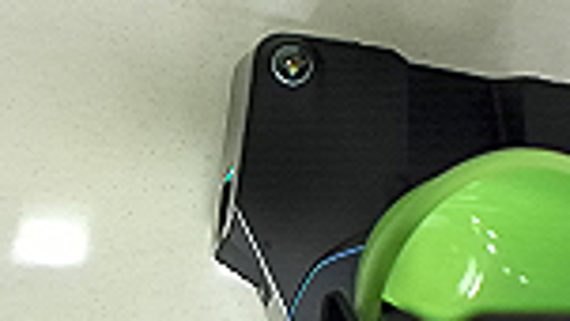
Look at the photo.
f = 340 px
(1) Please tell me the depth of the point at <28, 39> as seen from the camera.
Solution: The point at <28, 39> is at a depth of 0.700 m.
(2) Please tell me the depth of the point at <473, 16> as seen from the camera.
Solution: The point at <473, 16> is at a depth of 0.864 m.
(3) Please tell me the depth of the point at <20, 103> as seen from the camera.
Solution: The point at <20, 103> is at a depth of 0.687 m.
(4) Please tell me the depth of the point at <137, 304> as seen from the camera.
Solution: The point at <137, 304> is at a depth of 0.688 m.
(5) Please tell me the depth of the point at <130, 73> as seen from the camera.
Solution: The point at <130, 73> is at a depth of 0.718 m.
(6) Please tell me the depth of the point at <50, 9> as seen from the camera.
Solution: The point at <50, 9> is at a depth of 0.710 m.
